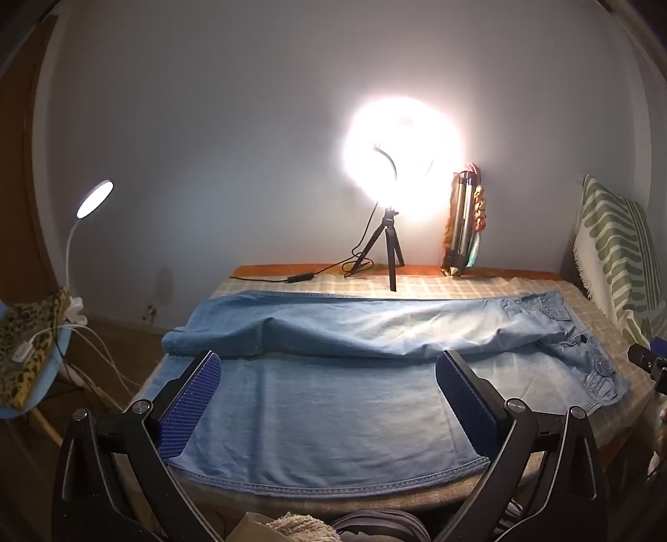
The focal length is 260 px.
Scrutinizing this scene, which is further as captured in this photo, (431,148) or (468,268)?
(468,268)

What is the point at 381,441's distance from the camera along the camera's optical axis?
213 mm

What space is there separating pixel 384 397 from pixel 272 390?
12.7 cm

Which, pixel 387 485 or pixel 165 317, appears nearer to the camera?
pixel 387 485

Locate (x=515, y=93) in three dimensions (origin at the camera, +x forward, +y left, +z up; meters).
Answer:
(0.410, -0.486, 0.488)

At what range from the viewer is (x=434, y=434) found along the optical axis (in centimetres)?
21.5

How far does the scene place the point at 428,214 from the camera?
60.0 centimetres

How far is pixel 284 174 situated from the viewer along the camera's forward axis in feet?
1.942

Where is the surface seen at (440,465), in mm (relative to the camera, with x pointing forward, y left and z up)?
(181, -104, -175)

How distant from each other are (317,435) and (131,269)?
90.8 cm

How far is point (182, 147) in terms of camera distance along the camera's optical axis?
1.820ft

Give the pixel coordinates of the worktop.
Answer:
[605,333]

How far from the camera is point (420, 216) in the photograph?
603 mm

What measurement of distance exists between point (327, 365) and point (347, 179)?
446 mm

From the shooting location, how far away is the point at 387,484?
6.72 inches

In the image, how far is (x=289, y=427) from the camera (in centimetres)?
22.6

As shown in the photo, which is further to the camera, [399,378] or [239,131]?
[239,131]

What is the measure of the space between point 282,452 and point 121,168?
35.19 inches
